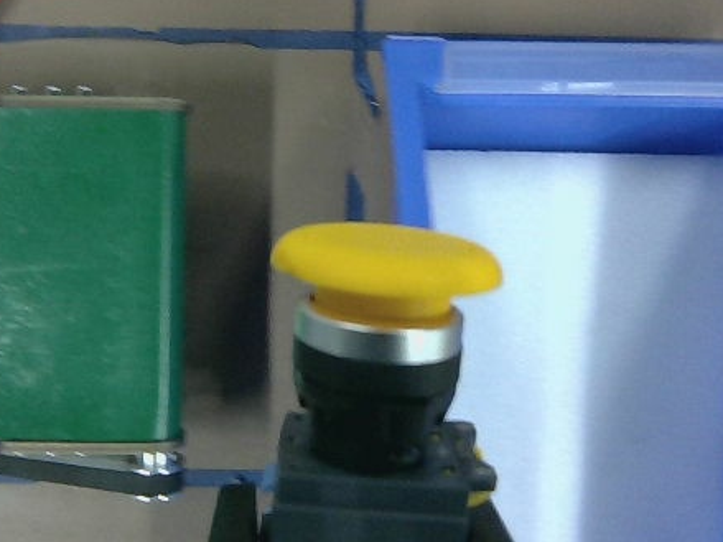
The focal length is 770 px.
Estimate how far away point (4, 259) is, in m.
0.344
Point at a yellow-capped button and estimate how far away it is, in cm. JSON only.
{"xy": [377, 274], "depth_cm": 13.7}
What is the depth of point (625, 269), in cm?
38.2
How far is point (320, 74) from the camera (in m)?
0.405
